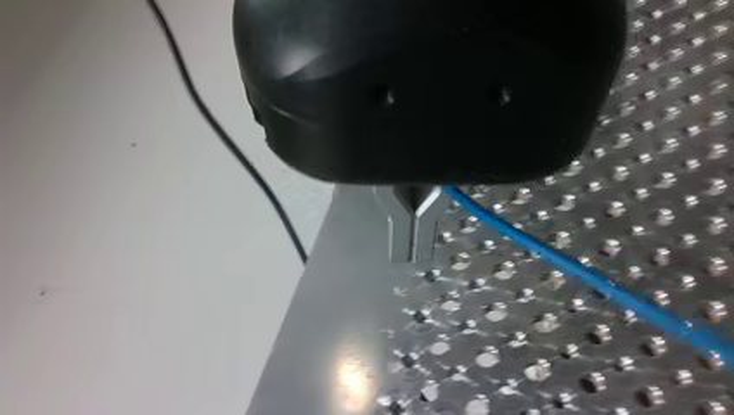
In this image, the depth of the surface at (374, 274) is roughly 24.7 cm.
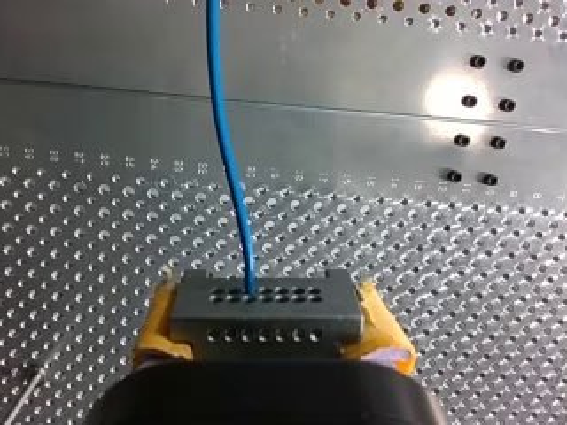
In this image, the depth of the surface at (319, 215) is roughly 45.3 cm.
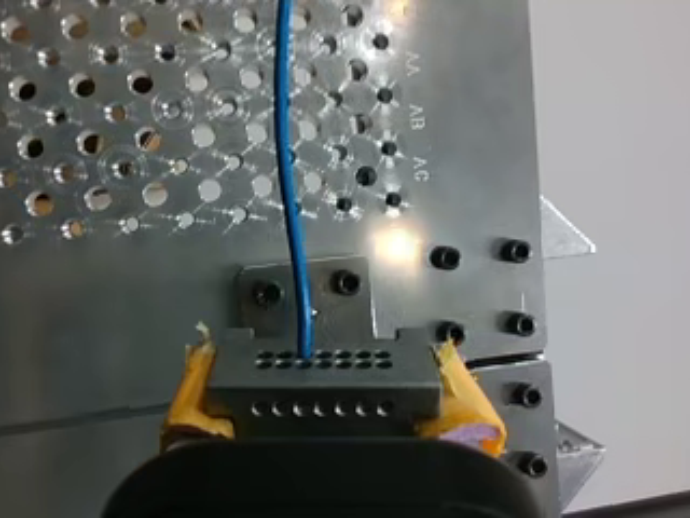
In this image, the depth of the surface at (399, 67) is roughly 25.4 cm.
